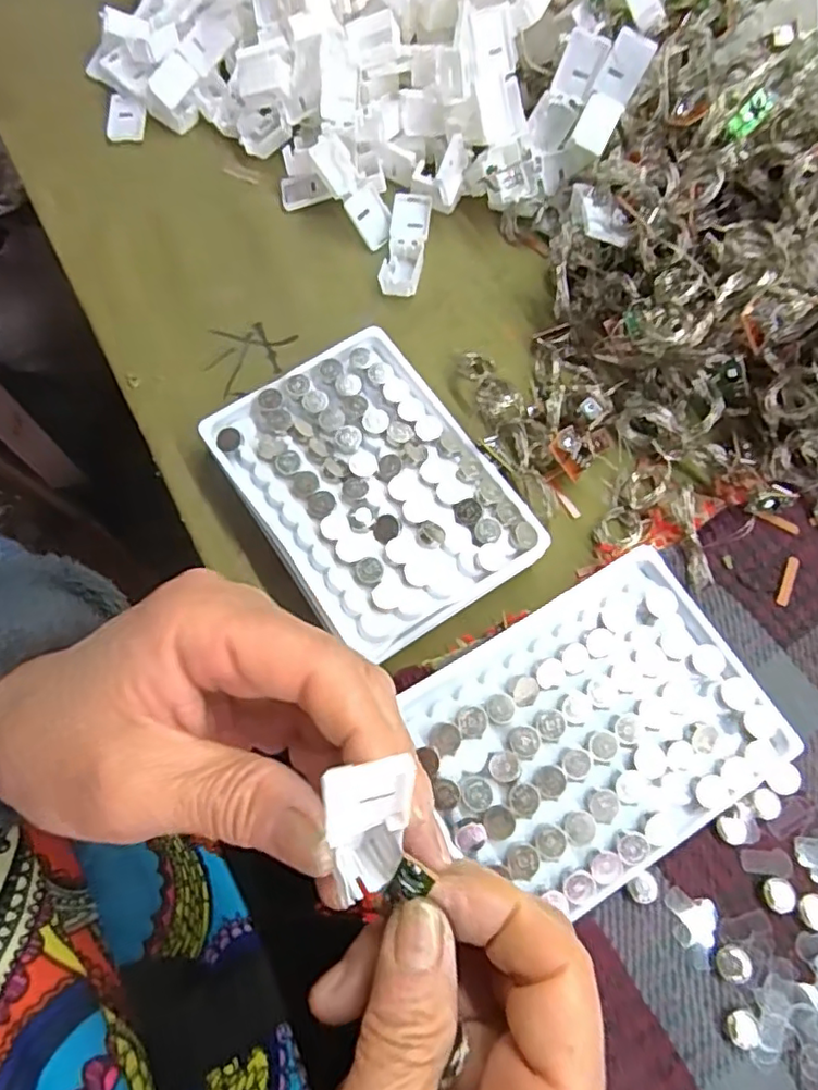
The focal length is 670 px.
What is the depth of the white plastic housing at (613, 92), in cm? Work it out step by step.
Edges: (640, 34), (581, 149)
Physical size ≈ 6.2 cm
Size in pixels = √((640 - 581)² + (149 - 34)²) = 129 px
Distance from the camera = focal length × physical size / size in pixels = 670 × 6.2 / 129 = 32.2 cm
